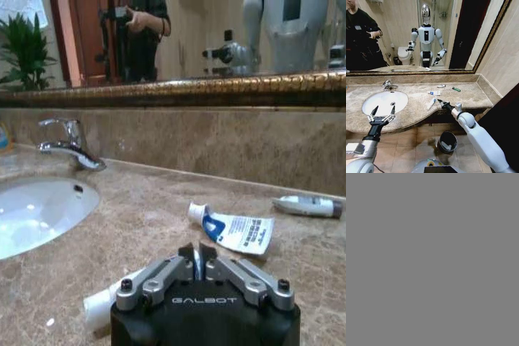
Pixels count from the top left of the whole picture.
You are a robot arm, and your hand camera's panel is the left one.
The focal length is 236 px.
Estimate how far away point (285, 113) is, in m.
0.468
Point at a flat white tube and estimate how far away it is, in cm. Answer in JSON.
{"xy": [233, 229], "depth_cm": 37.6}
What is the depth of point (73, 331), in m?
0.263
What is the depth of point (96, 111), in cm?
76.5
